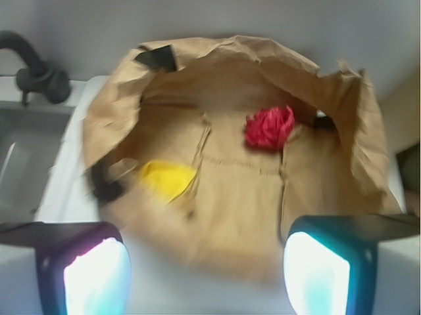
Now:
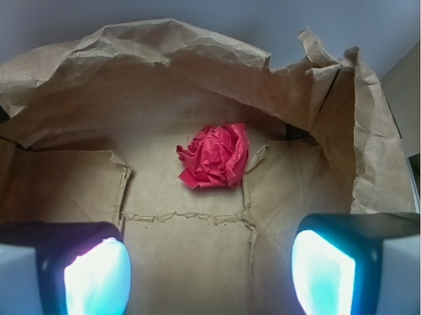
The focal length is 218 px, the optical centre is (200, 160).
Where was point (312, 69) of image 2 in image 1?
[342, 76]
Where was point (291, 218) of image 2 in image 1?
[311, 179]
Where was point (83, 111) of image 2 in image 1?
[188, 83]
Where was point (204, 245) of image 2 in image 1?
[252, 184]
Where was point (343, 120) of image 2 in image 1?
[354, 107]
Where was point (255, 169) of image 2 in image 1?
[292, 142]
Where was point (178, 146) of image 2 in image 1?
[246, 116]
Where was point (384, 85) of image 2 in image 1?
[383, 104]
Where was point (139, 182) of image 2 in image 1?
[213, 137]
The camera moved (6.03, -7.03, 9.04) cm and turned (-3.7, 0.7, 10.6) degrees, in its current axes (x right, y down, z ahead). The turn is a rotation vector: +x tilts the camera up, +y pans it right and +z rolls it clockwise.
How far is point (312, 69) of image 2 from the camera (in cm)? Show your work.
In image 1: (342, 76)
Lens distortion: too large to triangulate
Depth: about 9.5 cm
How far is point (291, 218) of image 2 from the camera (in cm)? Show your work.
In image 1: (311, 179)
Lens distortion: small
Corrected for the turn = (311, 179) rotated by (3.7, -0.7, -10.6) degrees = (308, 145)
Parallax in y = 145 - 218 = -73 px
Pixels from centre = 145 - 160 = -15 px
Depth = (focal length * move down - pixels from centre * move ahead) / parallax = (218 * (-7.03) - (-15) * 9.04) / (-73) = (-1532.54 - (-135.6)) / (-73) = -1396.94 / (-73) = 19.1 cm
